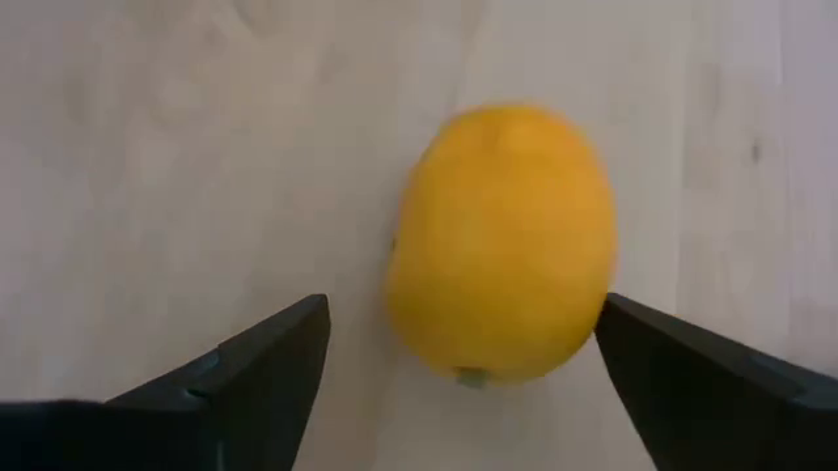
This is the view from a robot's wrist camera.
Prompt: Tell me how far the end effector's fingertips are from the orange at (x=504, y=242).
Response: 30 millimeters.

